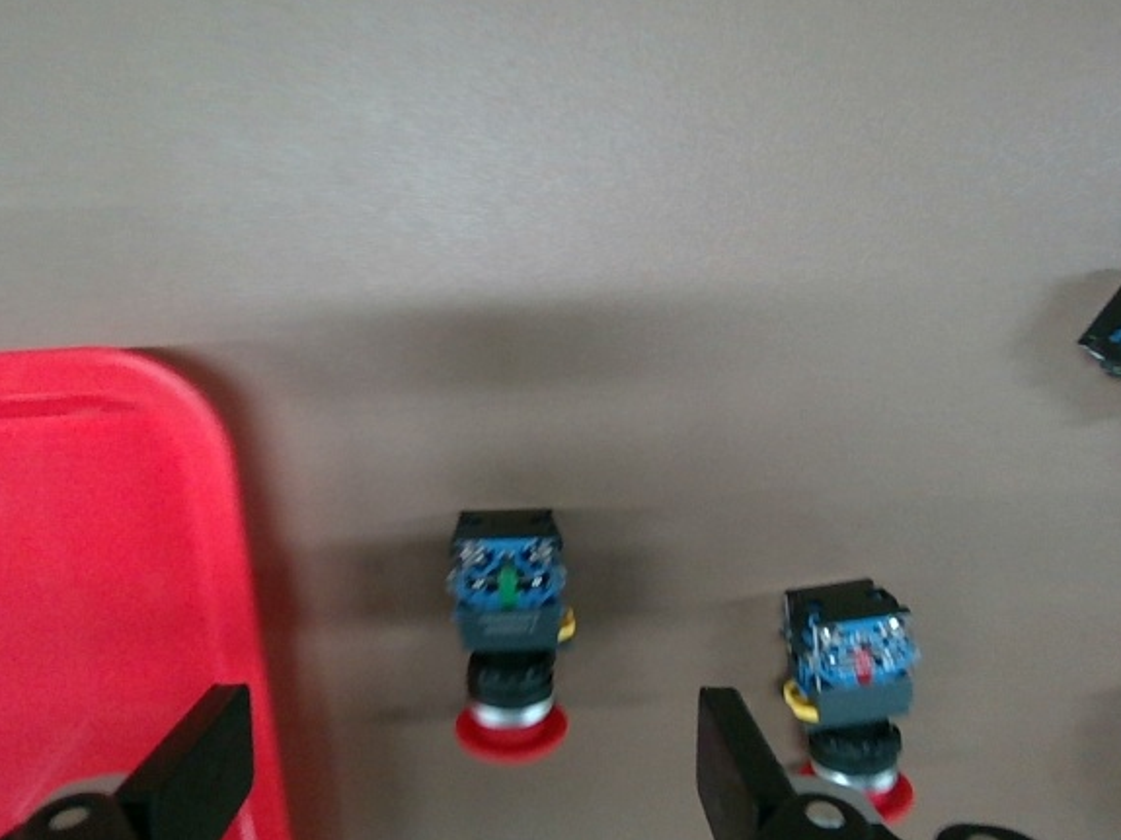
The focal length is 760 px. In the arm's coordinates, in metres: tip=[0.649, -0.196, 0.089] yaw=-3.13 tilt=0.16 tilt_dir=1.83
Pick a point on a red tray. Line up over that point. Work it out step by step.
Red tray: at (51, 566)
Spot straight below the gripper: (481, 561)
Error right in the picture ≈ -0.146 m
Error up in the picture ≈ -0.006 m
Picture right, in the arm's axes = (cos(yaw), sin(yaw)) = (cos(-3.13), sin(-3.13)) = (-1.000, -0.012)
Picture up, in the arm's axes = (-sin(yaw), cos(yaw)) = (0.012, -1.000)
Move = error right × picture right + error up × picture up = -0.146 × (-1.000, -0.012) + (-0.006) × (0.012, -1.000) = (0.146, 0.008) m
Target = tip + move = (0.649, -0.196) + (0.146, 0.008) = (0.795, -0.188) m
Length of the move = √(0.146² + 0.008²) = 0.146 m
Lined up already (within 0.02 m)? 0.146 ≥ 0.02, so no
